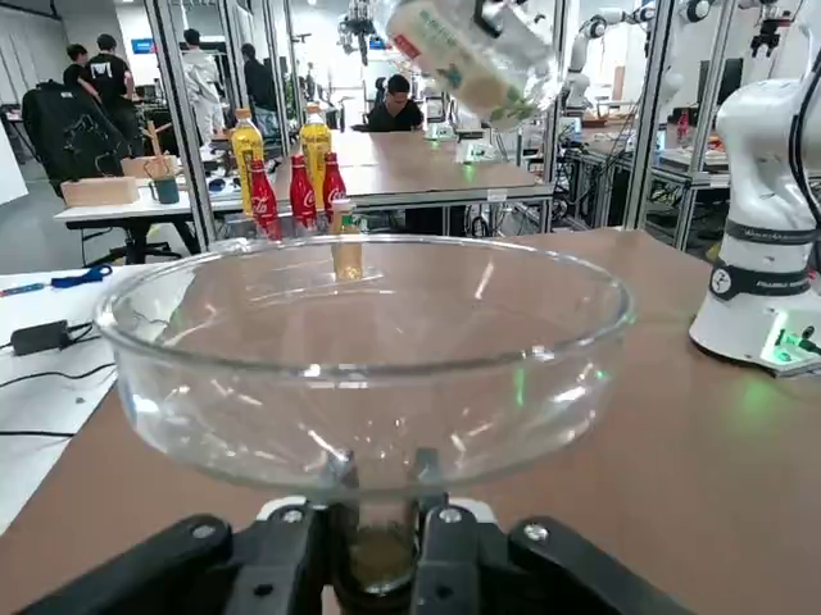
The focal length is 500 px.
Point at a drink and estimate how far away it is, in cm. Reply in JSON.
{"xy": [314, 135], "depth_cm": 106.6}
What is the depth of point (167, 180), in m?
1.949
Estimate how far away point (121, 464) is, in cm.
60.9
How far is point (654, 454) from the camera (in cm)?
59.1
